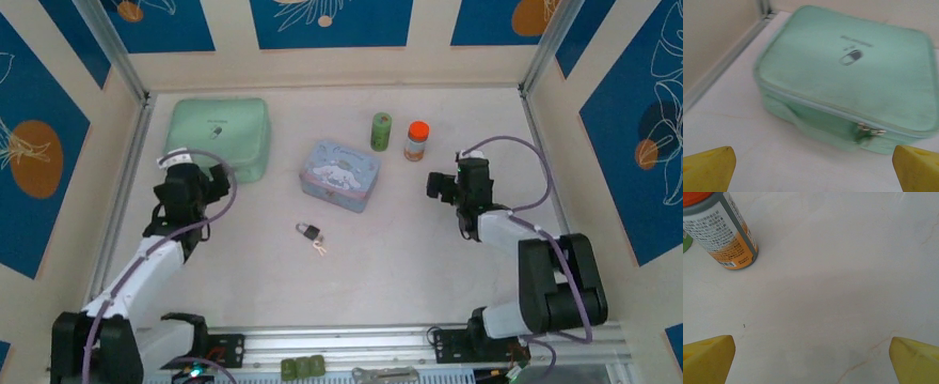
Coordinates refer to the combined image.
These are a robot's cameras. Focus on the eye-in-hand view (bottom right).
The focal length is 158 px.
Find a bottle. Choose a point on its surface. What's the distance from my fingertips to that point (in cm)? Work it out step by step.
Where the fingertips would meet: pixel (812, 344), depth: about 9.4 cm
Bottle: pixel (723, 232), depth: about 14.3 cm
Forward = object depth - fingertip depth = 14.3 - 9.4 = 4.9 cm
Right of the fingertips: about -8.1 cm
Down from the fingertips: about -8.5 cm
Distance = sqrt(forward^2 + right^2 + down^2) = sqrt(4.9^2 + (-8.1)^2 + (-8.5)^2) = 12.7 cm
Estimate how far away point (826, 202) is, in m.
0.237
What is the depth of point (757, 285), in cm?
18.4
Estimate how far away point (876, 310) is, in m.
0.165
